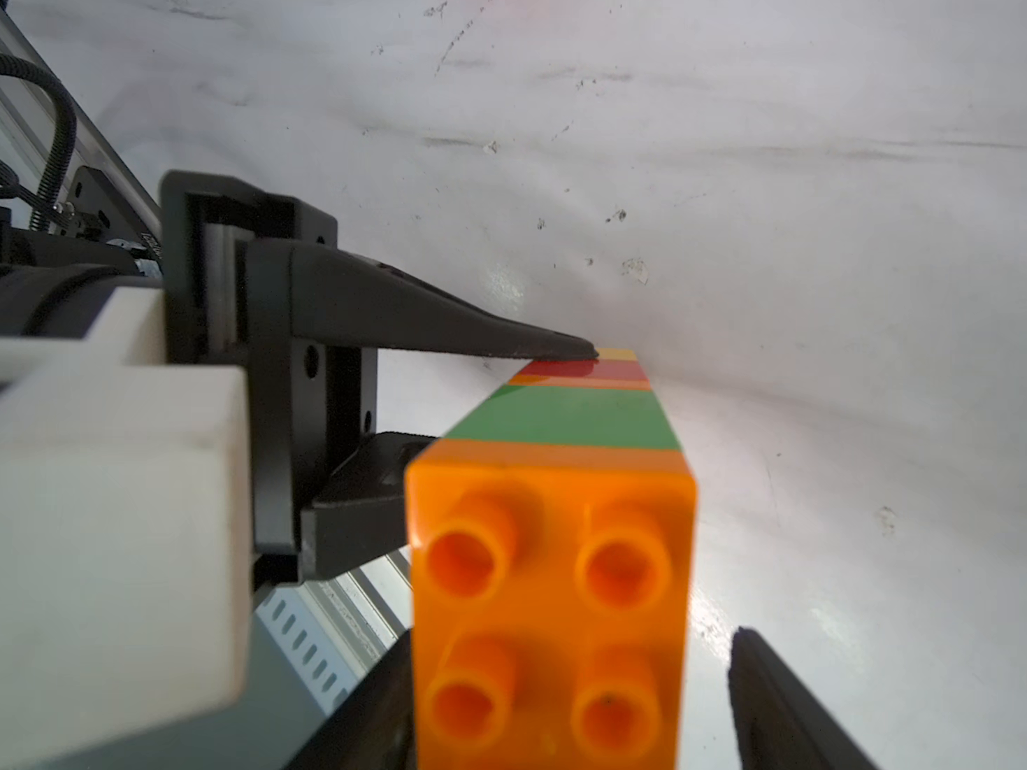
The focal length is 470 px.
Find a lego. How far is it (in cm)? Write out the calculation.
Location: (554, 632)
Endpoints: (414, 592), (688, 592)
Apparent span = 688 - 414 = 274 px
True span ≈ 3.4 cm
Depth = focal length × true span / apparent span = 470 × 3.4 / 274 = 5.8 cm
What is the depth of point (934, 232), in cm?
17.2
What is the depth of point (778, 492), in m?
0.195
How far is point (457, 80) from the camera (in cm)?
23.1
